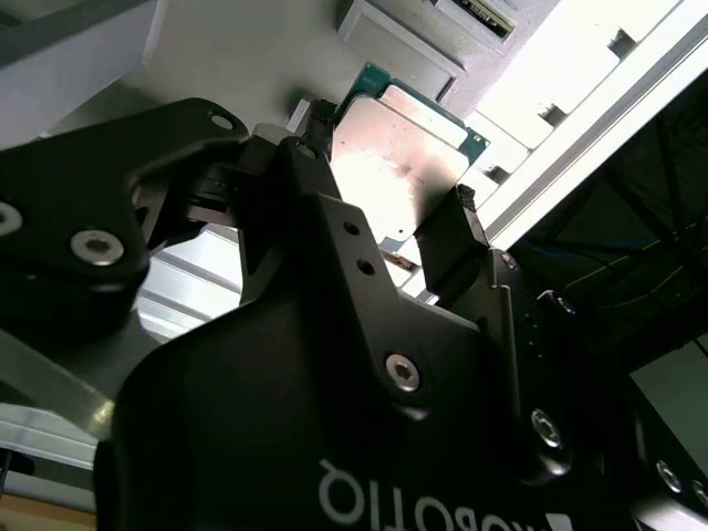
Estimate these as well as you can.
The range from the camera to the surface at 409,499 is 6.2cm.
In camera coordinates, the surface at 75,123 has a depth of 21.7cm.
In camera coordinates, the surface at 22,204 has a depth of 6.3cm.
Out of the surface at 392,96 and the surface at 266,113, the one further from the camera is the surface at 266,113.
